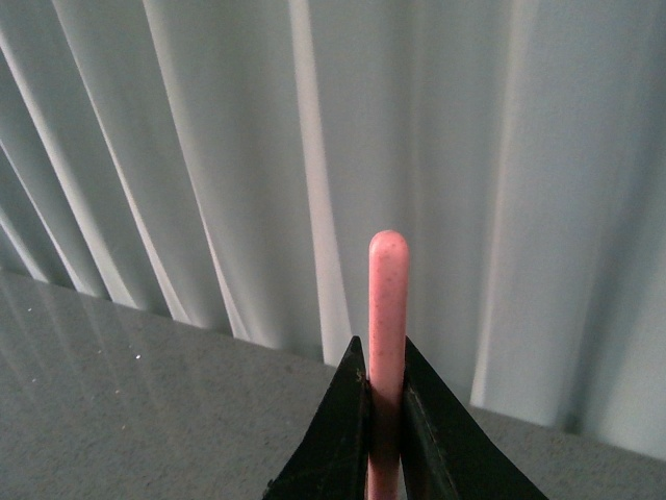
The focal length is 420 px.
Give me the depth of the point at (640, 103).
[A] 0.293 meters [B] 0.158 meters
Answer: A
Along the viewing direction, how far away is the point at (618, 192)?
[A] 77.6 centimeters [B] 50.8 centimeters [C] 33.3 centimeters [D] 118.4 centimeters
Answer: C
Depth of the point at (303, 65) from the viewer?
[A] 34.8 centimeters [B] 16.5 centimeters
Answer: A
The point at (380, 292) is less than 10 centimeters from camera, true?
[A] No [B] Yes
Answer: B
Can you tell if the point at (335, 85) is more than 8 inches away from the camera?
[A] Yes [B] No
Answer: A
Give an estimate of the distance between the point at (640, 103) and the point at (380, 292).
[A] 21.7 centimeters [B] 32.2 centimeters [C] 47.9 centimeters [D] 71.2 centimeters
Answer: B
